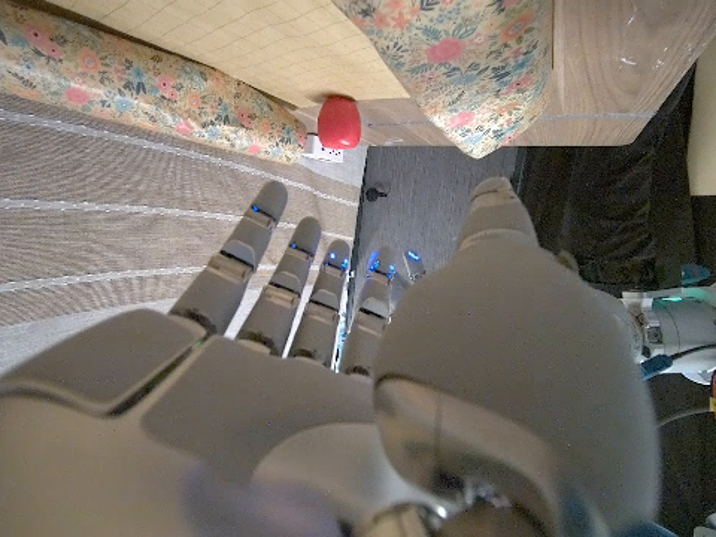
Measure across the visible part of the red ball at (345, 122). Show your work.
Actual size ≈ 6.8 cm
Edges: (318, 122), (360, 122)
Apparent size = 360 - 318 = 42 px
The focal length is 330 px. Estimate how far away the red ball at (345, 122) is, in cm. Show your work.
Depth = focal length * actual size / apparent size = 330 * 6.8 / 42 = 53.4 cm
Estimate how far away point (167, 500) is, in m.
0.052
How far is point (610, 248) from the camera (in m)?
1.086
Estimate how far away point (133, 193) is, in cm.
58.7
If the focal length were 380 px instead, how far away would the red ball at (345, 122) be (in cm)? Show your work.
Depth = focal length * actual size / apparent size = 380 * 6.8 / 42 = 61.5 cm
